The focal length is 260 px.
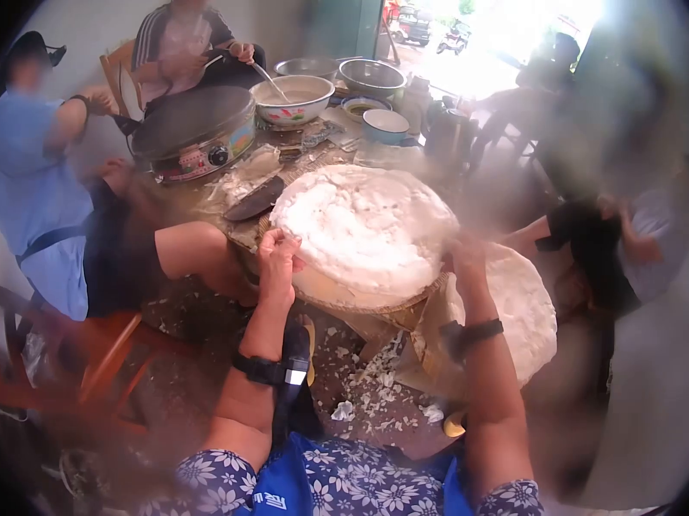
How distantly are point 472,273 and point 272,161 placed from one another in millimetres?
536

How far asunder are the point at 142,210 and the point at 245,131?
0.433m

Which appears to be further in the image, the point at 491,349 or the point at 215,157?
the point at 215,157

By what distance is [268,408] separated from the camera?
0.997 ft

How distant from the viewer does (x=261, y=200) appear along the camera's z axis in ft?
1.815

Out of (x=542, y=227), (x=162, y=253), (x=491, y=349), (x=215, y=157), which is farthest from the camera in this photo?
(x=542, y=227)

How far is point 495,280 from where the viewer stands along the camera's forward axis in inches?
23.08

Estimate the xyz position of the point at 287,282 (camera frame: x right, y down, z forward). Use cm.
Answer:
(-8.1, 3.4, 36.8)

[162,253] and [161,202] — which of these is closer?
[162,253]

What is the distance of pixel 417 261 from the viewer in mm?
451

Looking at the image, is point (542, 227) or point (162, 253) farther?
point (542, 227)

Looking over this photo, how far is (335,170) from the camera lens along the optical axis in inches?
23.47

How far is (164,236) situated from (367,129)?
0.650 meters

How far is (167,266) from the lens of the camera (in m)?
0.438

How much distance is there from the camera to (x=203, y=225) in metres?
0.476

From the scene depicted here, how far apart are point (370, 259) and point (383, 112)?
544mm

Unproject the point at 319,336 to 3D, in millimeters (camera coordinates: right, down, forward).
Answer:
(-86, 272, 887)

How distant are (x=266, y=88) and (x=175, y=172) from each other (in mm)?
482

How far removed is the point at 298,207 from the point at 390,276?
21.3 centimetres

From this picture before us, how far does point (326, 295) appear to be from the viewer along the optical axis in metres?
0.451

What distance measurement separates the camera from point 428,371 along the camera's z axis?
0.599 meters

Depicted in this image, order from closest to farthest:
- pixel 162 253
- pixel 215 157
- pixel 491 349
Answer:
1. pixel 491 349
2. pixel 162 253
3. pixel 215 157

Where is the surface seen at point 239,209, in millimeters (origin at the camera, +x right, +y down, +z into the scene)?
(-232, -107, 545)
